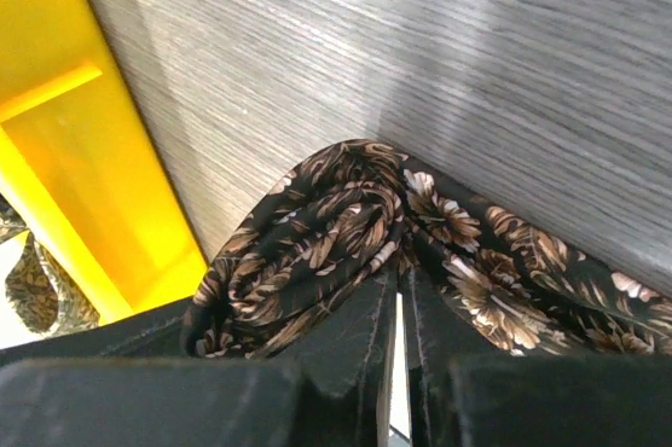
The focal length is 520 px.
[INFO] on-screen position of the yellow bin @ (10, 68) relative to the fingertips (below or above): above
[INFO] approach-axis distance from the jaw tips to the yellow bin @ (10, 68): 6.9 centimetres
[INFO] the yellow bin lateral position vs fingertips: 13.4 centimetres to the left
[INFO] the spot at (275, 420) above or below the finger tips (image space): below
